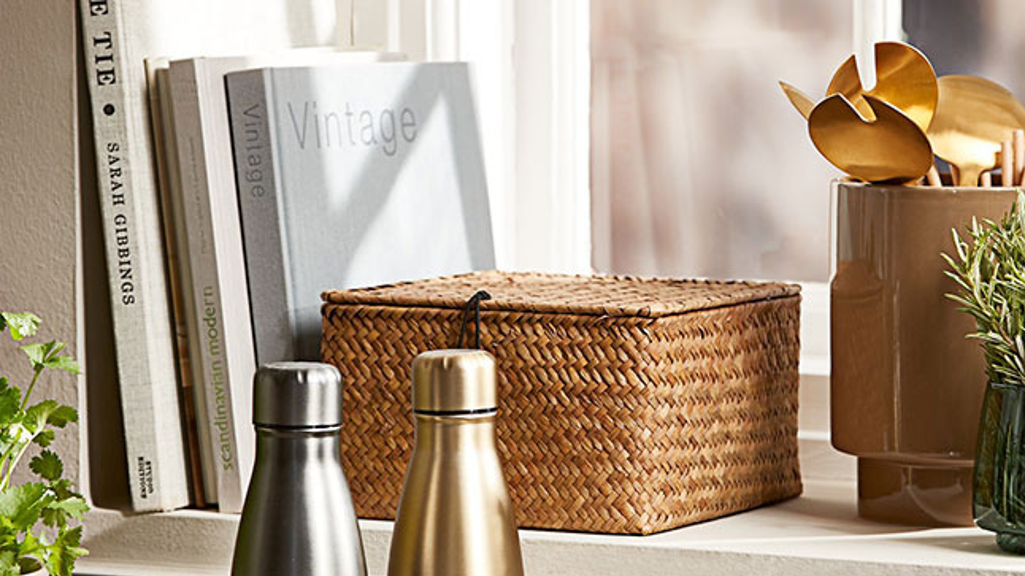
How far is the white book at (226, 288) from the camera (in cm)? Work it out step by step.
Edge pixels: (380, 52), (220, 512)
Physical span parallel to the image plane ~ 26.2 cm
Span in pixels = sqrt((380 - 220)**2 + (512 - 52)**2) = 487 px
Focal length ~ 4110 px
Distance = focal length * physical span / span in pixels = 4110 * 26.2 / 487 = 221.1 cm
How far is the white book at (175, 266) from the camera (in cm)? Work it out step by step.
Edge pixels: (156, 63), (204, 508)
Physical span parallel to the image plane ~ 24.2 cm
Span in pixels = sqrt((204 - 156)**2 + (508 - 63)**2) = 448 px
Distance = focal length * physical span / span in pixels = 4110 * 24.2 / 448 = 222.0 cm
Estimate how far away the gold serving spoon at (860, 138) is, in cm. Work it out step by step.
Edge pixels: (810, 111), (929, 171)
Physical span parallel to the image plane ~ 7.0 cm
Span in pixels = sqrt((929 - 810)**2 + (171 - 111)**2) = 133 px
Distance = focal length * physical span / span in pixels = 4110 * 7.0 / 133 = 216.3 cm
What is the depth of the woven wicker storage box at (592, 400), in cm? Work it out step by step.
Edge pixels: (321, 359), (800, 359)
Physical span parallel to the image plane ~ 25.5 cm
Span in pixels = 800 - 321 = 479 px
Distance = focal length * physical span / span in pixels = 4110 * 25.5 / 479 = 218.8 cm
